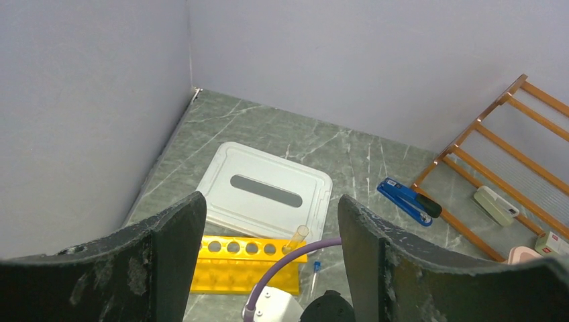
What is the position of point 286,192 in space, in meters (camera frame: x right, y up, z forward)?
(0.007, -0.069, 0.669)

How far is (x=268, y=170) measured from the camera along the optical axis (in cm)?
69.6

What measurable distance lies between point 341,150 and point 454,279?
2.487ft

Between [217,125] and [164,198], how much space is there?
0.24 m

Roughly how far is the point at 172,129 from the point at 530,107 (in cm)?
83.2

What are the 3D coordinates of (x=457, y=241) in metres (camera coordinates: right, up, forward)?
(0.421, -0.191, 0.694)

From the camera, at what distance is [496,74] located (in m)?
0.64

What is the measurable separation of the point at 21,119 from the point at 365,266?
0.40 metres

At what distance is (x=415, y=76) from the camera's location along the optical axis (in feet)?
2.25

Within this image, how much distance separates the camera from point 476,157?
67.6 centimetres

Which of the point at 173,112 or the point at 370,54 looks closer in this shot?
the point at 370,54

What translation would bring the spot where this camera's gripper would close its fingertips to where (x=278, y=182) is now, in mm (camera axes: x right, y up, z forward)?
(-7, -29, 531)

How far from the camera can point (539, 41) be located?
575 mm

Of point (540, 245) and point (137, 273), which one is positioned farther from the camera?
point (540, 245)

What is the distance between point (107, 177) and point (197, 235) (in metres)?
0.47

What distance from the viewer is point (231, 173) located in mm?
673

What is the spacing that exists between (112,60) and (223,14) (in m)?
0.30

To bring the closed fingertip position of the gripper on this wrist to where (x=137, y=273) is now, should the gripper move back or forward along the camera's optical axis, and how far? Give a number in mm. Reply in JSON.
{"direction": "back", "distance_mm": 70}

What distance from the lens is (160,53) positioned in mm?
593

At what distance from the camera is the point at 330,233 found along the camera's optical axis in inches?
25.47

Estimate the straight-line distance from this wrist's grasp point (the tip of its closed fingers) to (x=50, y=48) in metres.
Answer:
0.36

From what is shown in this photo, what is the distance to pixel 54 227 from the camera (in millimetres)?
412

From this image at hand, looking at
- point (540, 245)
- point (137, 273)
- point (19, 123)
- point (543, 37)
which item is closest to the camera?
point (137, 273)

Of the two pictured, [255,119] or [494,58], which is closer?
[494,58]

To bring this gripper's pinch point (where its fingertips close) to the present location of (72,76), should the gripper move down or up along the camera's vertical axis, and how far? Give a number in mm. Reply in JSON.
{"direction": "up", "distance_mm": 131}

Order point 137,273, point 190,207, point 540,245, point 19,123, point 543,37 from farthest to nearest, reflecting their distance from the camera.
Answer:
point 540,245 > point 543,37 > point 19,123 > point 190,207 > point 137,273

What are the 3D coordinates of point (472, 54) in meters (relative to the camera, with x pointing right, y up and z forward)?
(0.407, 0.235, 0.619)
